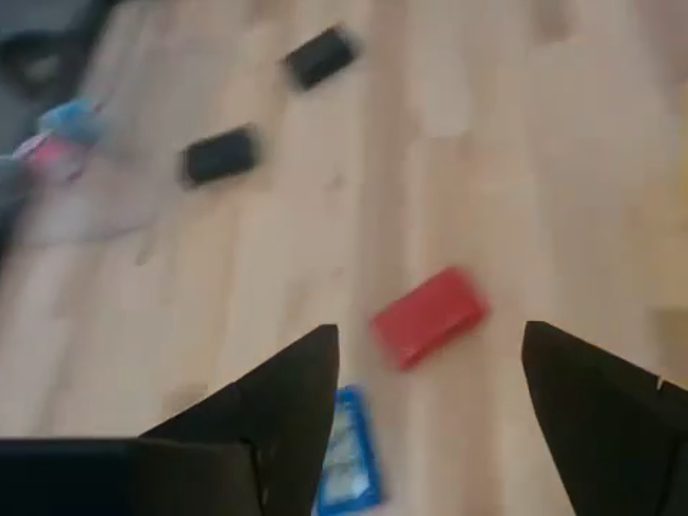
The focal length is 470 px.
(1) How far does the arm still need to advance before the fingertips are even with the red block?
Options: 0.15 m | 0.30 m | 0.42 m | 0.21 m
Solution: 0.15 m
